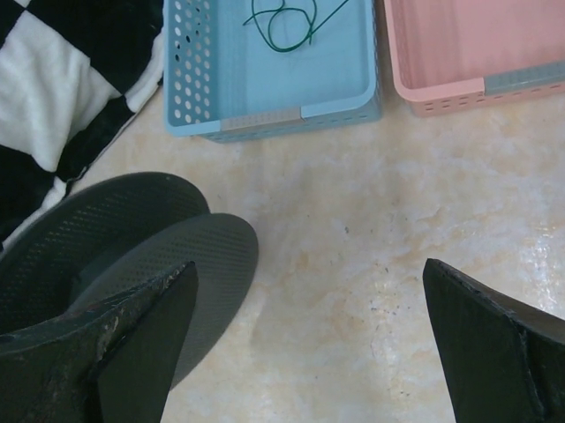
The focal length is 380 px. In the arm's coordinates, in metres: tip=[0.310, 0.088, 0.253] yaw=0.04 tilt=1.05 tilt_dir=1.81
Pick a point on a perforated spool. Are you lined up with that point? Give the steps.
Perforated spool: pixel (115, 213)
Going straight down, the gripper lands at: (395, 269)
Gap right in the picture ≈ -0.192 m
Gap up in the picture ≈ 0.043 m
Picture right, in the arm's axes = (cos(yaw), sin(yaw)) = (cos(0.04), sin(0.04)) = (0.999, 0.040)
Picture up, in the arm's axes = (-sin(yaw), cos(yaw)) = (-0.040, 0.999)
Move = gap right * picture right + gap up * picture up = -0.192 * (0.999, 0.040) + 0.043 * (-0.040, 0.999) = (-0.194, 0.035) m
Target = tip + move = (0.310, 0.088) + (-0.194, 0.035) = (0.116, 0.123) m
Length of the move = sqrt((-0.194)^2 + 0.035^2) = 0.197 m
Lined up (within 0.02 m)? 0.197 >= 0.02, so no
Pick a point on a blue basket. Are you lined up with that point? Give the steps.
Blue basket: pixel (245, 92)
Going straight down, the gripper lands at: (395, 269)
Gap right in the picture ≈ -0.162 m
Gap up in the picture ≈ 0.203 m
Picture right, in the arm's axes = (cos(yaw), sin(yaw)) = (cos(0.04), sin(0.04)) = (0.999, 0.040)
Picture up, in the arm's axes = (-sin(yaw), cos(yaw)) = (-0.040, 0.999)
Move = gap right * picture right + gap up * picture up = -0.162 * (0.999, 0.040) + 0.203 * (-0.040, 0.999) = (-0.170, 0.196) m
Target = tip + move = (0.310, 0.088) + (-0.170, 0.196) = (0.140, 0.284) m
Length of the move = sqrt((-0.170)^2 + 0.196^2) = 0.259 m
Lined up (within 0.02 m)? 0.259 >= 0.02, so no
